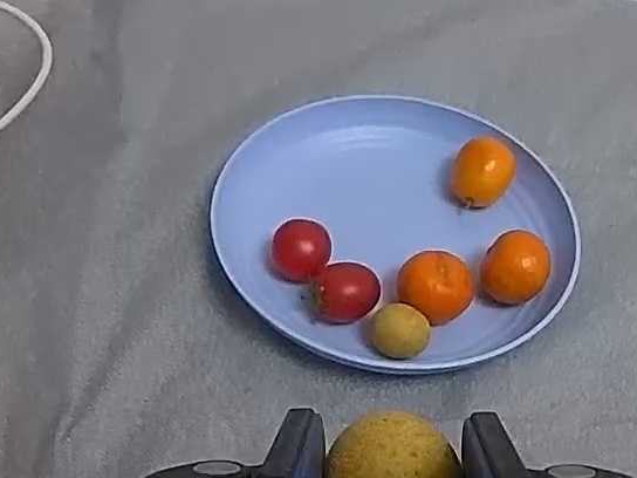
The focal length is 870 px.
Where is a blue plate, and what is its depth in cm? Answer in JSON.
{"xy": [361, 164], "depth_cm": 51.0}
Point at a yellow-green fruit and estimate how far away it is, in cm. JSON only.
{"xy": [394, 471], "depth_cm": 12.5}
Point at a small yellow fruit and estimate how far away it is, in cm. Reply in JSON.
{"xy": [399, 328], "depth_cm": 41.4}
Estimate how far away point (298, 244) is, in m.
0.44
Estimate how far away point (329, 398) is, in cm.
40.3
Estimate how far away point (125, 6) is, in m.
0.53
